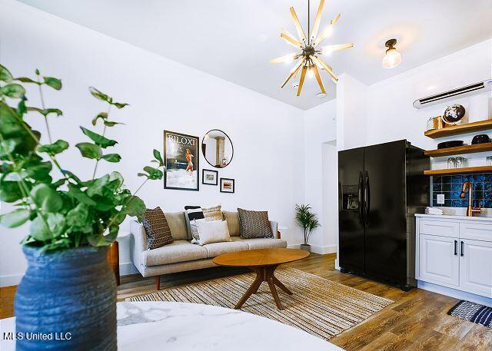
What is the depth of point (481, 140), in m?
3.057
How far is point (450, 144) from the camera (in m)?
3.268
